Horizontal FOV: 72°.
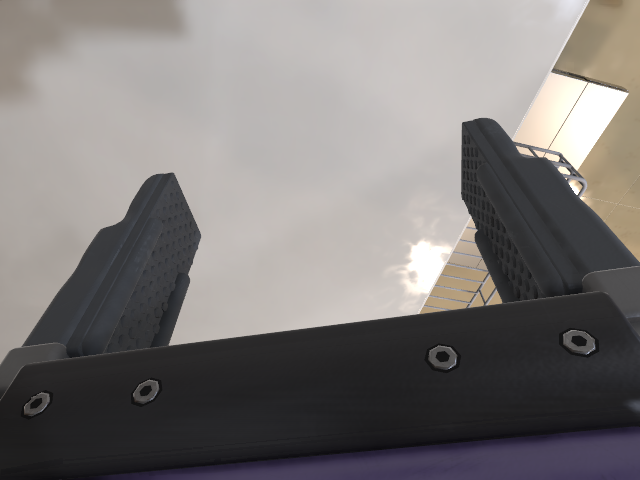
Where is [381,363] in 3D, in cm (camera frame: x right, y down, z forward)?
(0.9, 1.7, 6.2)

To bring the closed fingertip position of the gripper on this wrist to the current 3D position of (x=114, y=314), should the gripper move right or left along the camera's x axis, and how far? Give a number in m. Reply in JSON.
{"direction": "left", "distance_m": 0.046}

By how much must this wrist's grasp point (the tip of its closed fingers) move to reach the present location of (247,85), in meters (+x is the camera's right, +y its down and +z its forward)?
(-0.055, -0.098, 0.184)

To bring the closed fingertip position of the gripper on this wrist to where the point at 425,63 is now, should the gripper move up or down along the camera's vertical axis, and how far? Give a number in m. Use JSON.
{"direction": "up", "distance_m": 0.111}

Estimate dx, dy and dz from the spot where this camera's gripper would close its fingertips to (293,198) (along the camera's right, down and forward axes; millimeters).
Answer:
(-24, -18, 246)

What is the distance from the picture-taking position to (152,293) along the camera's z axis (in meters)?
0.12

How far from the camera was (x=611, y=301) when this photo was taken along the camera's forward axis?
6.3cm

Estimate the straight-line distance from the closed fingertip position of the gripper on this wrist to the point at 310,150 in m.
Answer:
0.22

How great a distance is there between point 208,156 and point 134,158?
63 mm

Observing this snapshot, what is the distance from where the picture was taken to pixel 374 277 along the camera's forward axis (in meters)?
0.46

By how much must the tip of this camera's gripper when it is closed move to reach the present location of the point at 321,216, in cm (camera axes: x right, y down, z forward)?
(0.1, -0.2, 25.8)

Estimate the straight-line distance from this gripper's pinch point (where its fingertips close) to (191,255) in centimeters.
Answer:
5.1

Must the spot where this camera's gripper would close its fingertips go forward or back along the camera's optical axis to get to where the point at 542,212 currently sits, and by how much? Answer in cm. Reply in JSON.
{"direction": "back", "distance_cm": 5.7}

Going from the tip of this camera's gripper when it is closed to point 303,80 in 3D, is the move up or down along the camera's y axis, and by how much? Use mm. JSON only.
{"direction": "up", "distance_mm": 101}

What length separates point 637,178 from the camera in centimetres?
137.9

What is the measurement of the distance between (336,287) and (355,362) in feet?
1.33

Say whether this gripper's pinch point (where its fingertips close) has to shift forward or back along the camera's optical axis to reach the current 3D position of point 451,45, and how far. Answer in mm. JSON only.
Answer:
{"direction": "forward", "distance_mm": 166}

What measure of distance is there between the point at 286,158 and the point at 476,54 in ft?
0.54

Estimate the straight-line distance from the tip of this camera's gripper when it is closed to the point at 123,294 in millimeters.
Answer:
74

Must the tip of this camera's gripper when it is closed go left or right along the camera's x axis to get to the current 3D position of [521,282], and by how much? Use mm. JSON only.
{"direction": "right", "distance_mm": 47}
